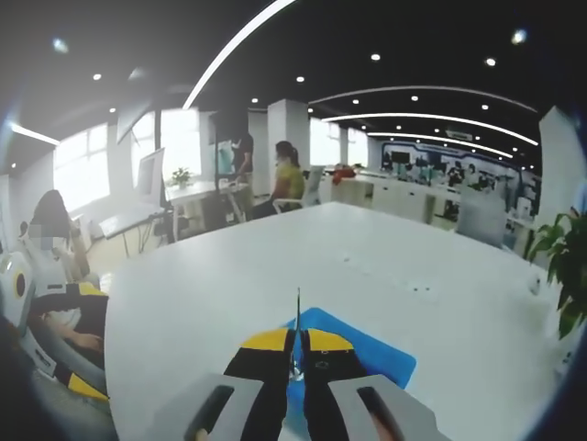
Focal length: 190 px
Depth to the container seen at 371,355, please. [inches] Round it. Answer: ~8 in
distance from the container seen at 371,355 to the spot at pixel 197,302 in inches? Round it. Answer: ~13 in
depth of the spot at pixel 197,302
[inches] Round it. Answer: ~13 in
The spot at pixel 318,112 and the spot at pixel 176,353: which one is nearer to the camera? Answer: The spot at pixel 176,353
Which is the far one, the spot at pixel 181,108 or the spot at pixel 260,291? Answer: The spot at pixel 181,108
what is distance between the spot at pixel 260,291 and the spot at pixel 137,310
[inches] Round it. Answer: ~11 in
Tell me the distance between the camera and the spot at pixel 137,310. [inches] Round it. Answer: ~11 in
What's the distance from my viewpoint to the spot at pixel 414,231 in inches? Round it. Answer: ~27 in
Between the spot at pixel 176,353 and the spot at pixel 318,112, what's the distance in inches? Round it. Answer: ~225 in
